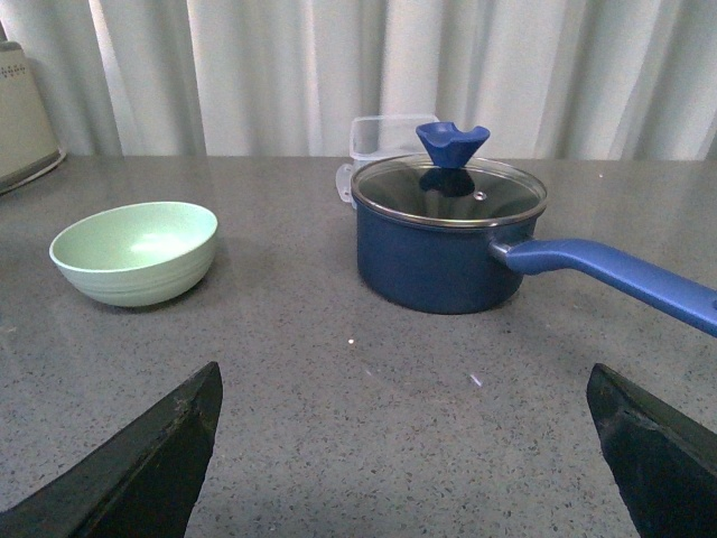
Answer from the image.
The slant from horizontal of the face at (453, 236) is 82°.
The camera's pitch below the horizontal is 30°.
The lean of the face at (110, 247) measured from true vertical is 26°.
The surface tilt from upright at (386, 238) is 6°.
